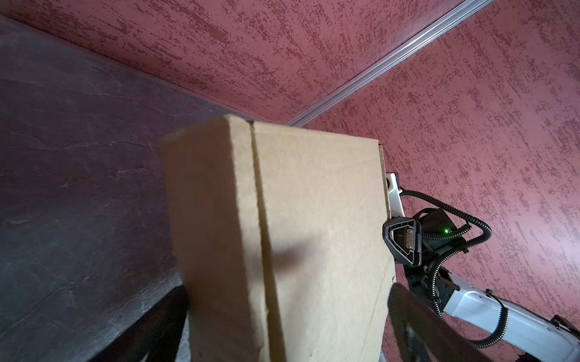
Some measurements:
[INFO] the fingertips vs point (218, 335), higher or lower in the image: higher
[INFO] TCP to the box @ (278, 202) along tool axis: 0.014 m
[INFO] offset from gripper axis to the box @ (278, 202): left: 0.004 m; up: 0.039 m
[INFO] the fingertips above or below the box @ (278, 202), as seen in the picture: below
